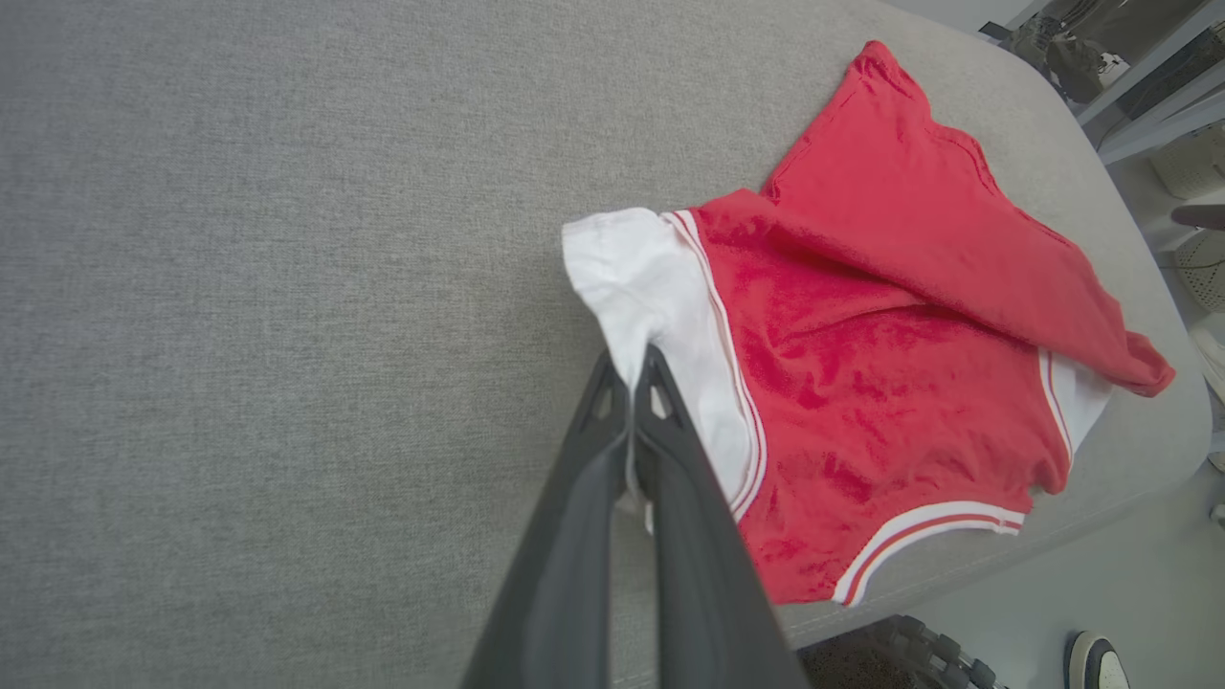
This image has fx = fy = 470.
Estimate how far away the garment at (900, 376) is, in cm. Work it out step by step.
True span ~ 24.6 cm
Edges: (767, 179), (1005, 532)
Span in the image = sqrt((1005 - 767)**2 + (532 - 179)**2) = 426 px
Distance = focal length * true span / span in the image = 470 * 24.6 / 426 = 27.1 cm
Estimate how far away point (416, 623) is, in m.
0.17
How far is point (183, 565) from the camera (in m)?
0.15
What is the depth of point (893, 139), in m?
0.32
